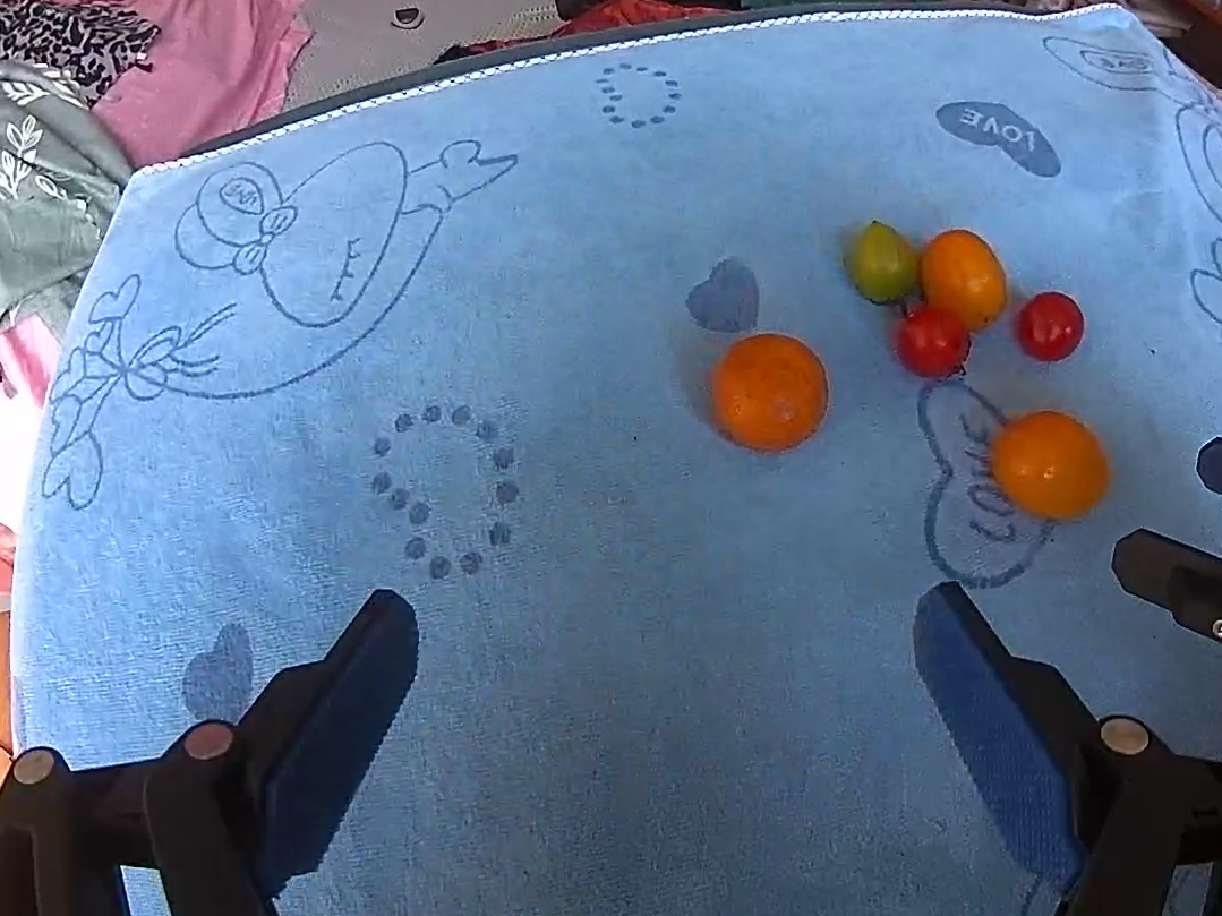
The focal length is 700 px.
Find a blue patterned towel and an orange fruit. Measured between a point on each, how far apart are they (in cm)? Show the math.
Blue patterned towel: at (669, 848), depth ~ 16.7 cm
Orange fruit: at (770, 388), depth ~ 22.2 cm
Gap in the image plane ~ 13.3 cm
Depth gap = 22.2 - 16.7 = 5.5 cm
Distance = sqrt(gap in the image plane**2 + depth gap**2) = sqrt(13.3**2 + 5.5**2) = 14.4 cm
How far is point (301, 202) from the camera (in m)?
0.314
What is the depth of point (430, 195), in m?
0.312
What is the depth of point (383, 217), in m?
0.303
